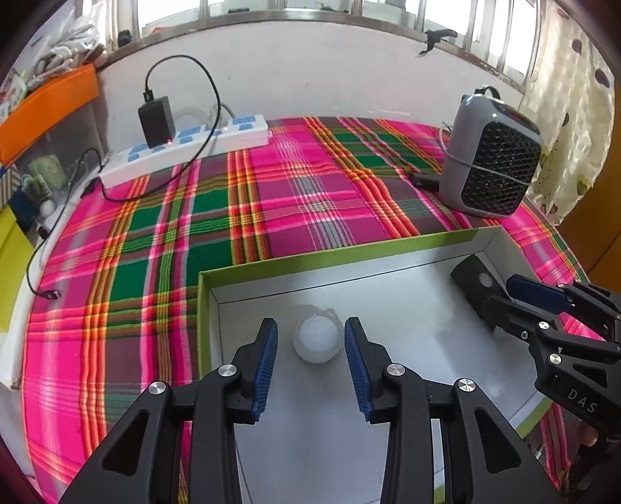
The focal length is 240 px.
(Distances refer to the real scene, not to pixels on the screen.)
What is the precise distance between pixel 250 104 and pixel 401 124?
0.29 m

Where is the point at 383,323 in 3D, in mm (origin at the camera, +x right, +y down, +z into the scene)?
(46, 38, 143)

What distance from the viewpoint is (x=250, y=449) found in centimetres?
9.4

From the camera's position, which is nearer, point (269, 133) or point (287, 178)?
point (287, 178)

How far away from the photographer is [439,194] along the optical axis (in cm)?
22.0

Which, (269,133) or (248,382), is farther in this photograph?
(269,133)

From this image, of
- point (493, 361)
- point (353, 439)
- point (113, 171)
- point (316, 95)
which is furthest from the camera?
point (316, 95)

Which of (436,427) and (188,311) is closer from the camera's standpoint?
(436,427)

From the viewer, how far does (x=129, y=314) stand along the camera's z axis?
136 millimetres

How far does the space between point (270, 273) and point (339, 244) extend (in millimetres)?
68

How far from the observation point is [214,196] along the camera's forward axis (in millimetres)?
215

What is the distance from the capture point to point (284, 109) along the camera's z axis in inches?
15.22

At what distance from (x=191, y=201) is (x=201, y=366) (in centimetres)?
17.8

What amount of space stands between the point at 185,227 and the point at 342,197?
0.483ft

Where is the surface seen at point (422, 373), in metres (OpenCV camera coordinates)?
(0.068, 0.067, 0.123)

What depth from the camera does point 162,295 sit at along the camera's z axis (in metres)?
0.15

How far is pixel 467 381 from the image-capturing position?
0.210 feet

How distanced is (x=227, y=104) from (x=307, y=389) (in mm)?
464

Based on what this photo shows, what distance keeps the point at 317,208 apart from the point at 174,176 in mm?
188

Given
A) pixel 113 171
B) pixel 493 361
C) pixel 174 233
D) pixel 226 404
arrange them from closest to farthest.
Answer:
1. pixel 226 404
2. pixel 493 361
3. pixel 174 233
4. pixel 113 171

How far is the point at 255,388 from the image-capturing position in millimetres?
71

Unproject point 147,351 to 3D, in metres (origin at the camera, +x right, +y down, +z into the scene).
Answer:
(-0.107, 0.057, 0.122)

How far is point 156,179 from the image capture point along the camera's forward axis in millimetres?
243
